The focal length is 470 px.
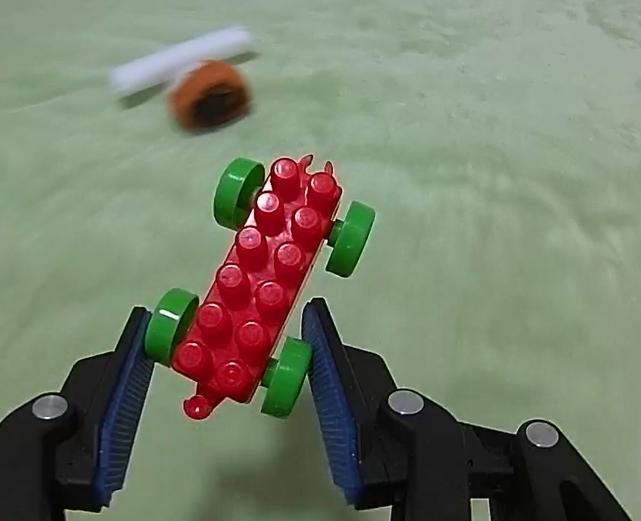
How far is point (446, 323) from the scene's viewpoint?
0.723 ft

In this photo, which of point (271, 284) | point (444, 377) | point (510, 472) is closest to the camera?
point (510, 472)

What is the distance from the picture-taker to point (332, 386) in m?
0.095

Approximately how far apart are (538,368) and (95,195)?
28.2 centimetres

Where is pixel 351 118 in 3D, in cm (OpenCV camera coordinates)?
(2.3, -9.6, 30.8)

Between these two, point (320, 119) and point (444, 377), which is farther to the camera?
point (320, 119)

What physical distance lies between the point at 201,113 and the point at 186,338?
23.7 cm

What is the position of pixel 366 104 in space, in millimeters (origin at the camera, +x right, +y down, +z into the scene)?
(34, -108, 315)

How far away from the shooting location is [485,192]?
0.264 meters

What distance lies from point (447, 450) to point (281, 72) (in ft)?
1.072

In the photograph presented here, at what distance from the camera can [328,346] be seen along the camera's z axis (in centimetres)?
10.5

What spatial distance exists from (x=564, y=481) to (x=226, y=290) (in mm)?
80

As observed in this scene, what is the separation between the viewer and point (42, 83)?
1.196ft

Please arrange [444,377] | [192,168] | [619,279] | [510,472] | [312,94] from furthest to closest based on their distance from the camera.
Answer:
[312,94], [192,168], [619,279], [444,377], [510,472]

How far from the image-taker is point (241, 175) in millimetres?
116

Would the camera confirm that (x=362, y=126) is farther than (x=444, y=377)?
Yes

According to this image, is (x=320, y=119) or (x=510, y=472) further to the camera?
(x=320, y=119)

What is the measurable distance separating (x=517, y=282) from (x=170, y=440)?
0.615 feet

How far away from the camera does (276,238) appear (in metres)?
0.112

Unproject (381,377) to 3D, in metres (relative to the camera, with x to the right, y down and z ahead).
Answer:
(0.013, 0.024, 0.094)

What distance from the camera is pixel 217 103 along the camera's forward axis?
0.997 feet

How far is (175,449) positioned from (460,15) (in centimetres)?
41.3

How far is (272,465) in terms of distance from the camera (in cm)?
19.0
